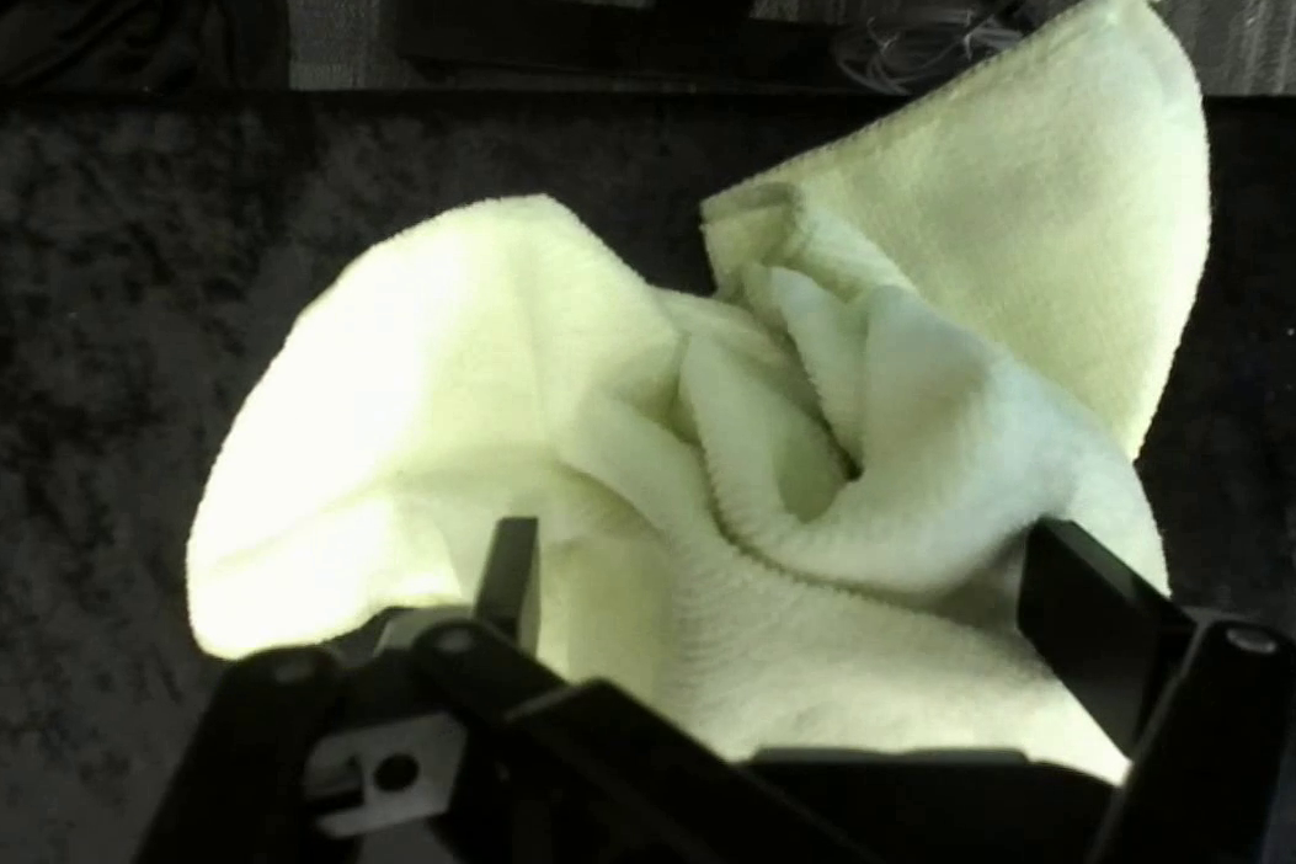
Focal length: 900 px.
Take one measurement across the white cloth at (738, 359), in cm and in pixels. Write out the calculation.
Real size ≈ 18.7 cm
Opposite edges: (289, 334), (1161, 383)
Size in the image = √((1161 - 289)² + (383 - 334)²) = 873 px
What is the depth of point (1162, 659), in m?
0.123
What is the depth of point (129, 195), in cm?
21.2
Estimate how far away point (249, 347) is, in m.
0.217
